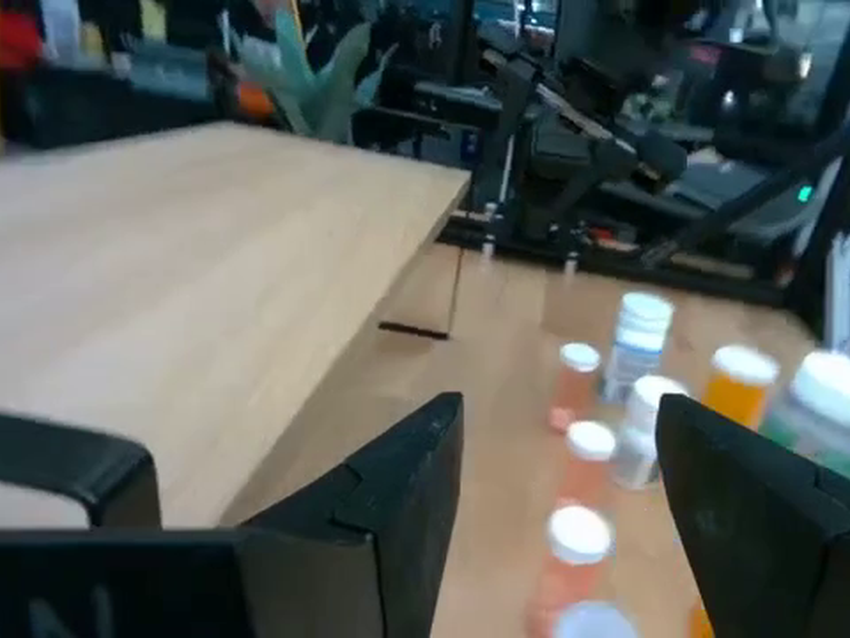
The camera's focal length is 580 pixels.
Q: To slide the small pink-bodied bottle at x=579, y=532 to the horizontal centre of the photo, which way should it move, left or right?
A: left
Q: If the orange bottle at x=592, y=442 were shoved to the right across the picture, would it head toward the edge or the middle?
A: the edge
